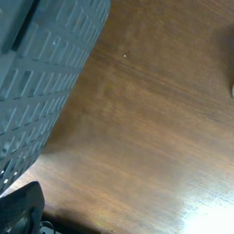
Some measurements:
the grey slotted basket located at (5, 84) horizontal side vs hand = left
the grey slotted basket located at (5, 84) axial distance ahead of gripper (m) = 0.076
gripper-frame up/down to the grey slotted basket located at (5, 84) (m) = up: 0.027
